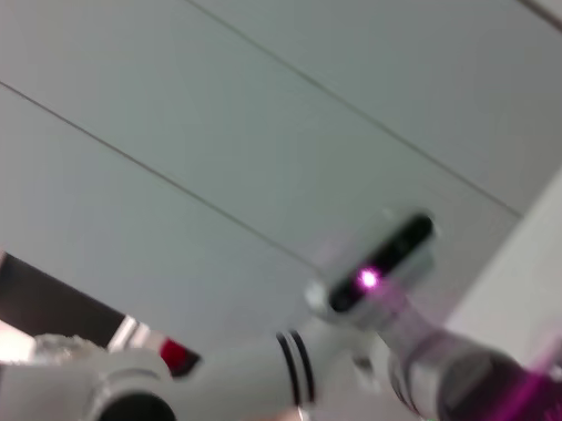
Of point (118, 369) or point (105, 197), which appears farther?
point (105, 197)

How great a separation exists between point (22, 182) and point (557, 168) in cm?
109.1

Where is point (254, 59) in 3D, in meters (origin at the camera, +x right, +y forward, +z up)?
(-0.051, 1.276, 0.290)

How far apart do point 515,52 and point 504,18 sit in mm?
72

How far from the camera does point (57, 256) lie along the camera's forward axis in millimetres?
1405

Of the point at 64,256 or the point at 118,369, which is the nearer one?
the point at 118,369

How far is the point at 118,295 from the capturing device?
1.45m

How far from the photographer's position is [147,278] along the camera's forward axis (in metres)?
1.44

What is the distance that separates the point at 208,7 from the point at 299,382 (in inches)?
34.60

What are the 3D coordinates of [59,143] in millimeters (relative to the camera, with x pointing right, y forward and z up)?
(-433, 1316, 131)

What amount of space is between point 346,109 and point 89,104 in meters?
0.50

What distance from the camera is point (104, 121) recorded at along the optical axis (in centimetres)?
130.6

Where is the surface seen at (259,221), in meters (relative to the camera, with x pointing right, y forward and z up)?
(-0.044, 1.408, -0.022)

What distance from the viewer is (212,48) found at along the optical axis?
1.26 meters

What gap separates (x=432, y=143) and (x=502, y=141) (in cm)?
14.3

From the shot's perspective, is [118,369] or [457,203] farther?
[457,203]

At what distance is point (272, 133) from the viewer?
133.7 cm

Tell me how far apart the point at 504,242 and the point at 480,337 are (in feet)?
2.52

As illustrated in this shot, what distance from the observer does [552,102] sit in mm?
1339

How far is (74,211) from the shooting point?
4.494 feet

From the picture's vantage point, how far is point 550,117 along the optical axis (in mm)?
1353
